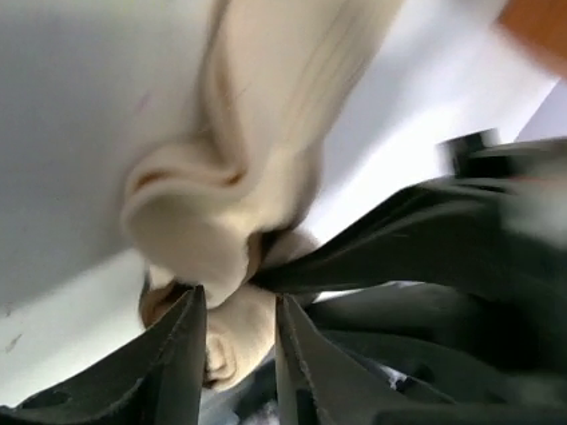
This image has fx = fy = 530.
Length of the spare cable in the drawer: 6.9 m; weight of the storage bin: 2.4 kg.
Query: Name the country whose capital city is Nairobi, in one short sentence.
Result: Nairobi is the capital city of Kenya.
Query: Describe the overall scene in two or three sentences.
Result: A crumpled piece of beige, cloth-like material lies on a pale surface. Dark gripper parts reach in from the bottom and right of the picture, close to the material. The image is rather blurry, especially toward the right.
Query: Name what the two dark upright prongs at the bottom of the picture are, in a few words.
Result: Gripper fingertips
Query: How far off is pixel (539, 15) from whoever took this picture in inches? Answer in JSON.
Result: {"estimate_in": 10}
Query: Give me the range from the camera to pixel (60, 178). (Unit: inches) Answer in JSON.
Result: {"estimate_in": 5}
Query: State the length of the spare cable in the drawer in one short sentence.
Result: The spare cable in the drawer is 6.9 m long.
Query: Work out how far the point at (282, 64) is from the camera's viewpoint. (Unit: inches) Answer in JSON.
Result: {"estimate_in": 6}
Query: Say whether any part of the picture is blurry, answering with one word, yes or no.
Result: Yes
